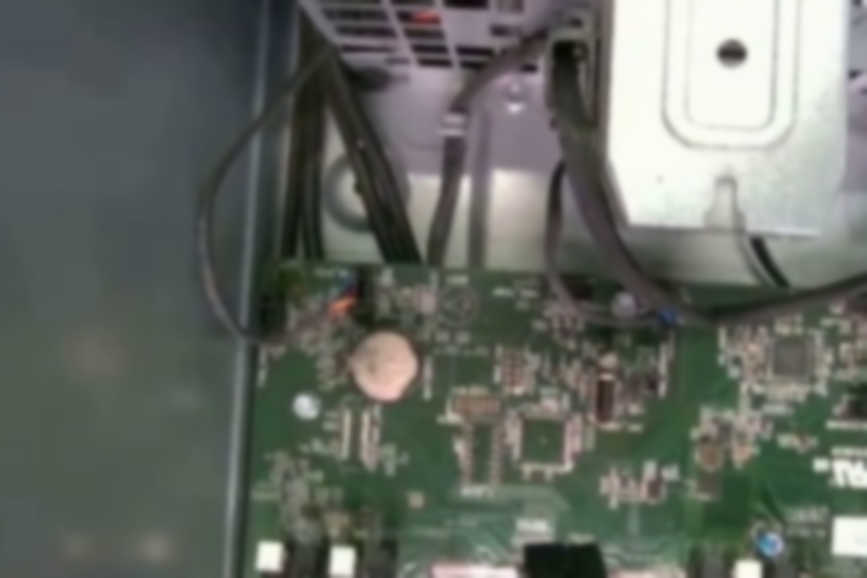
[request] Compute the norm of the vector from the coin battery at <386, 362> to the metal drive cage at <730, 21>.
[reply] approx. 0.135 m
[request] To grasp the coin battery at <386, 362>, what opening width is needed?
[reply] approx. 0.022 m
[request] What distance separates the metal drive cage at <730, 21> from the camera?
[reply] approx. 0.152 m
